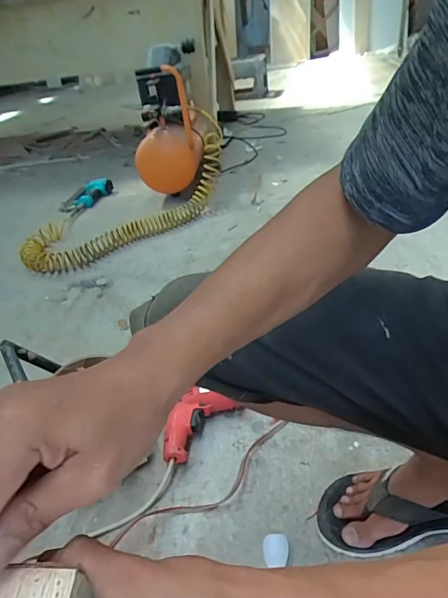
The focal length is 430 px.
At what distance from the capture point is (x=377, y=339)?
38.7cm

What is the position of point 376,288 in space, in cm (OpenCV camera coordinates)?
(14.8, -1.0, 41.8)

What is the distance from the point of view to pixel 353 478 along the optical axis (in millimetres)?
644

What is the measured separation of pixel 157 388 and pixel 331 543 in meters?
0.475

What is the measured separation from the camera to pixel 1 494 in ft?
0.690

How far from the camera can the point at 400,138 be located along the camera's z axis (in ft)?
0.848

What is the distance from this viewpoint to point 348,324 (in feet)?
1.276

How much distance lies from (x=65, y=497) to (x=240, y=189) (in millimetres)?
1570

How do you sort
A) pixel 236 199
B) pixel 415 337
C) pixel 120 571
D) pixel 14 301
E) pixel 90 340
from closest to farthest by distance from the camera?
pixel 120 571 < pixel 415 337 < pixel 90 340 < pixel 14 301 < pixel 236 199

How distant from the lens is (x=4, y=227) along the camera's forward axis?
166.6cm

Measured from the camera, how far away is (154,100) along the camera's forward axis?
4.800 ft

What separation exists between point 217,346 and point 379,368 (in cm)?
17.4

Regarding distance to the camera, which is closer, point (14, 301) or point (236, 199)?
point (14, 301)

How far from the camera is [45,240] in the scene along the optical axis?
1424 millimetres

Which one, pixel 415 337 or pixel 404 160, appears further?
pixel 415 337

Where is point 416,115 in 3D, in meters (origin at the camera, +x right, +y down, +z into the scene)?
(0.112, -0.107, 0.250)

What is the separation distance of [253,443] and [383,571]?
51.8cm

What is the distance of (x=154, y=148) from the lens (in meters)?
1.649

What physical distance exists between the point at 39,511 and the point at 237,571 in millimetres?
111

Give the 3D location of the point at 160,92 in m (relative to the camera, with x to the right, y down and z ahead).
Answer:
(-0.217, -0.701, 1.458)

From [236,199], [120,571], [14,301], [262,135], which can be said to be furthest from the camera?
[262,135]

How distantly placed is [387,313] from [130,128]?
241.3 centimetres

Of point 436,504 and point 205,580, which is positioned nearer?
point 205,580
